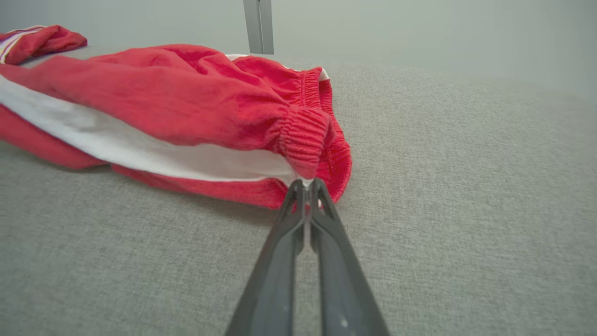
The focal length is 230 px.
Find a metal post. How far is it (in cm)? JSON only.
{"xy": [258, 25], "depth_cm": 61.4}
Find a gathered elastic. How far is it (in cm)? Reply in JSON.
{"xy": [302, 136], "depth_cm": 10.3}
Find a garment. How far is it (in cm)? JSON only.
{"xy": [163, 103], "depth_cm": 12.1}
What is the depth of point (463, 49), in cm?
56.0
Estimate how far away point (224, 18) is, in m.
0.616
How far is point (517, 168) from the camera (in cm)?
18.3
